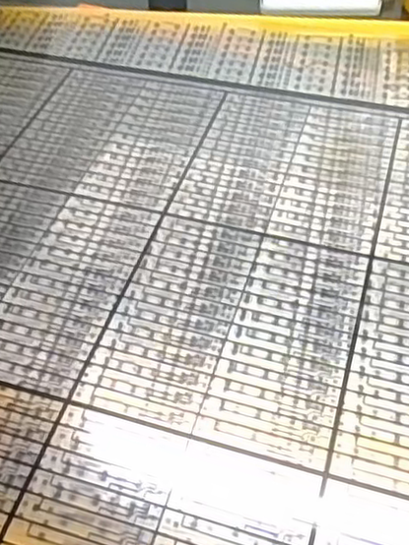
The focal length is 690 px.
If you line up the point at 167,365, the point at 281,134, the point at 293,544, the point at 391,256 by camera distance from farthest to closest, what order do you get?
1. the point at 281,134
2. the point at 391,256
3. the point at 167,365
4. the point at 293,544

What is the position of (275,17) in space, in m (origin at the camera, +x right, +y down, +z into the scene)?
(0.059, -0.215, 0.580)

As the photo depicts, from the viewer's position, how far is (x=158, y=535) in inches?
10.99

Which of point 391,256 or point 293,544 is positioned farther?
point 391,256

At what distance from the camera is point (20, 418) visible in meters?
0.318

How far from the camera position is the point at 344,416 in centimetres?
31.5

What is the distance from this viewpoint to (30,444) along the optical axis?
0.309 metres

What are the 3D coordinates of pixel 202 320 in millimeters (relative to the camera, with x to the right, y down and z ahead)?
(-1, 25, 355)

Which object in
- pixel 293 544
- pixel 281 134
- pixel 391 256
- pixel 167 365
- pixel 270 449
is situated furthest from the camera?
pixel 281 134

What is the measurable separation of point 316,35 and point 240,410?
35.1 cm

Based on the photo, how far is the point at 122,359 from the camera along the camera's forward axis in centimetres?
33.8

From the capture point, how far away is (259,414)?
317mm

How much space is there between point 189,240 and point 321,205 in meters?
0.084

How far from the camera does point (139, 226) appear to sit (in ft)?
1.321

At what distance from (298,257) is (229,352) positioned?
0.255 ft

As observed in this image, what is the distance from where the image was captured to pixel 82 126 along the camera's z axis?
47.3 cm

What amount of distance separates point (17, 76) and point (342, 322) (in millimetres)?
325

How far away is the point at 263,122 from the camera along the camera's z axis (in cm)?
47.5

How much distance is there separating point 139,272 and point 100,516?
0.137m

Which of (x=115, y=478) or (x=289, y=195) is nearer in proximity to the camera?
(x=115, y=478)

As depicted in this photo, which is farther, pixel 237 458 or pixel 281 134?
pixel 281 134

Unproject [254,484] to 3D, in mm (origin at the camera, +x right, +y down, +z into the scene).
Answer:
(21, 90, 293)
